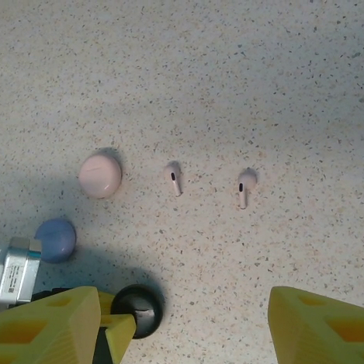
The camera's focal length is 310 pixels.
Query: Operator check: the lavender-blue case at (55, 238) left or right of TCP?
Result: left
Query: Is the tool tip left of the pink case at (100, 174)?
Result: no
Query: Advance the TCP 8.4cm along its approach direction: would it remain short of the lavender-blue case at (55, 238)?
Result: yes
